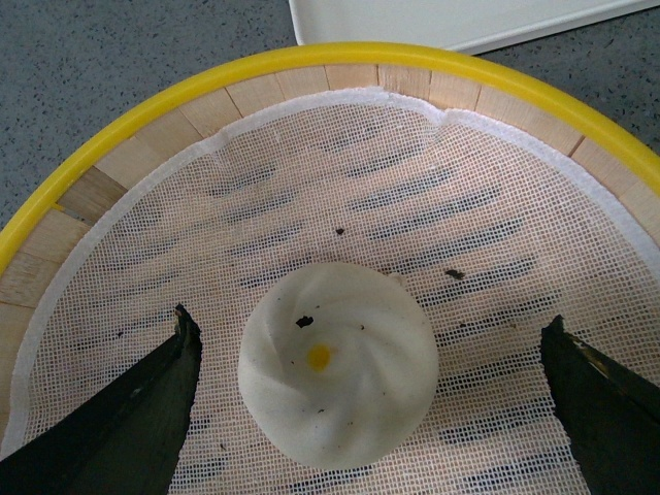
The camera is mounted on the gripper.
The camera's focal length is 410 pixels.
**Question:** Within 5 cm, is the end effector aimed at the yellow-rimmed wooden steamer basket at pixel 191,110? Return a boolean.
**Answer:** false

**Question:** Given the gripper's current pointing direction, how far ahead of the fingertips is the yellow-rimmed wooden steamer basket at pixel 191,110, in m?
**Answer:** 0.069

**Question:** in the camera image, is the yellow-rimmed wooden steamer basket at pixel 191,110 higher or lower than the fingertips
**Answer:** higher

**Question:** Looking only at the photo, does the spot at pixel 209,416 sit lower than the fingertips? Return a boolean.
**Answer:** true

